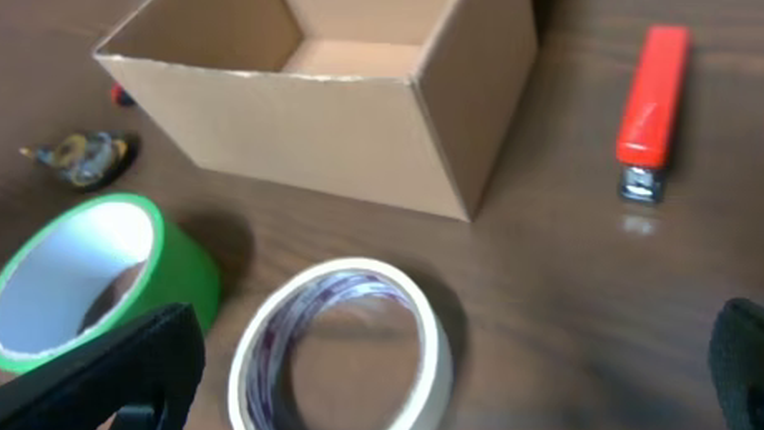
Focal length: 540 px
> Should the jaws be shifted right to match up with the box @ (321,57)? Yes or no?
no
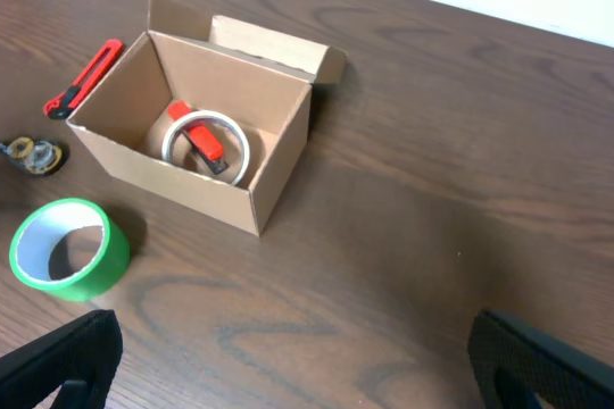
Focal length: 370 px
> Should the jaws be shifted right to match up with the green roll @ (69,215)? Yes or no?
no
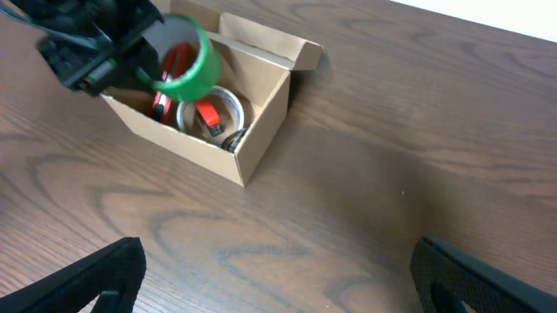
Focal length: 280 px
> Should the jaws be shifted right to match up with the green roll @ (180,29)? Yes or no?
no
